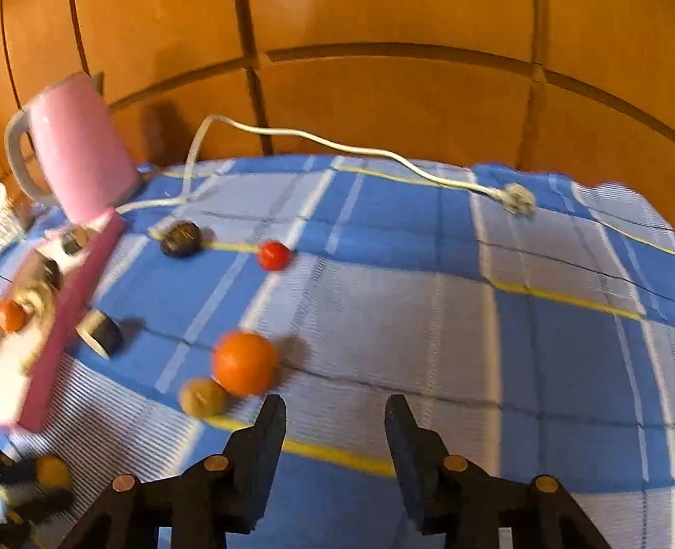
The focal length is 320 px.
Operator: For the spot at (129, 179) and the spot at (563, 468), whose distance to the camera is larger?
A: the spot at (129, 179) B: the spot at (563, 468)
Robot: A: the spot at (129, 179)
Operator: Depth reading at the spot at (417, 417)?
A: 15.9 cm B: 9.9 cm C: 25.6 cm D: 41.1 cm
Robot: A: 15.9 cm
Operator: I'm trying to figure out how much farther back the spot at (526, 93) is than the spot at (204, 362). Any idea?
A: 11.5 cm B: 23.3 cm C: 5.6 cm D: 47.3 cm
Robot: A: 11.5 cm
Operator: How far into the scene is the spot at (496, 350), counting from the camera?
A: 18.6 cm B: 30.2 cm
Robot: A: 18.6 cm
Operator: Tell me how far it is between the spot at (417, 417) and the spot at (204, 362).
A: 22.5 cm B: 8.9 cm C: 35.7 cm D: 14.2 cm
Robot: D: 14.2 cm
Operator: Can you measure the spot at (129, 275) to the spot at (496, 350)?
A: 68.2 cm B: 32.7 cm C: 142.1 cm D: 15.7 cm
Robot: B: 32.7 cm
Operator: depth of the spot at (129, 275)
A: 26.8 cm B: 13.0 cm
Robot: A: 26.8 cm
